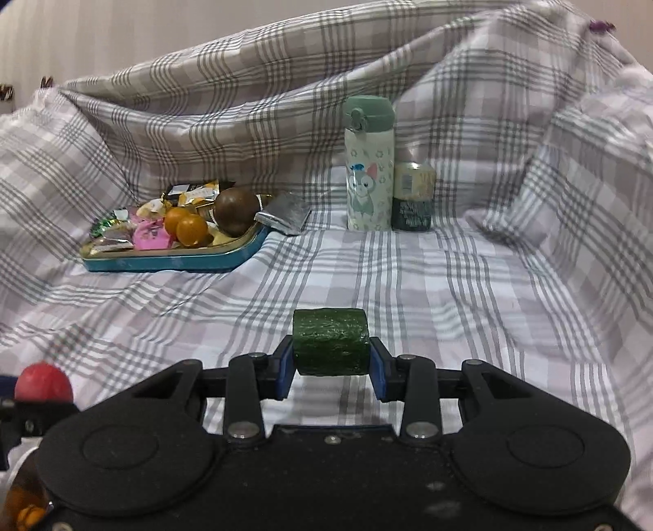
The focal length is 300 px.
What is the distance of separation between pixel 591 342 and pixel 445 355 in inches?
5.82

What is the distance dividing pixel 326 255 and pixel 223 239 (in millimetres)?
121

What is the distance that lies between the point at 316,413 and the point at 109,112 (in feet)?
1.949

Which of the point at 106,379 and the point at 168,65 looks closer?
the point at 106,379

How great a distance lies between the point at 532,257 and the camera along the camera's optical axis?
1.046 feet

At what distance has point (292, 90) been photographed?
1.318 ft

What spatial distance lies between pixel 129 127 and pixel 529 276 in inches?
25.19

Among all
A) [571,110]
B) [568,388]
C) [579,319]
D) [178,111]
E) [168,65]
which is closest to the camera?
[568,388]

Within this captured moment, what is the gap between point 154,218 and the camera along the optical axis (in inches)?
14.82

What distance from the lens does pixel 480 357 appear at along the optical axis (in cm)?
20.4

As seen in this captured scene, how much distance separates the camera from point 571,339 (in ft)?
0.671

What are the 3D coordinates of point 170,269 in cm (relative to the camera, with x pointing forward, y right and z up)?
(32.9, -19.8, 0.0)

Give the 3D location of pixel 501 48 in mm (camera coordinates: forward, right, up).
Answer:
(276, 219, 290)

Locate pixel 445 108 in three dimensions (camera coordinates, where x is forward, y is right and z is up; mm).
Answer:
(348, 148, 215)

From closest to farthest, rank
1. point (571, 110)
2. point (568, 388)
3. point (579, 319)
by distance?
1. point (568, 388)
2. point (579, 319)
3. point (571, 110)

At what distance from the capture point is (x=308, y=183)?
0.471 meters

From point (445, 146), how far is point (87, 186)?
599 mm

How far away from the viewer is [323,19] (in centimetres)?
32.4

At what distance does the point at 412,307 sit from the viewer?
0.878 ft

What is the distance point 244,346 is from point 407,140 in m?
0.337

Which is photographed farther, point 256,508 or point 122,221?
point 122,221

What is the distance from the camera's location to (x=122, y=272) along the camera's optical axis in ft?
1.116

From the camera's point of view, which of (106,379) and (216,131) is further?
(216,131)
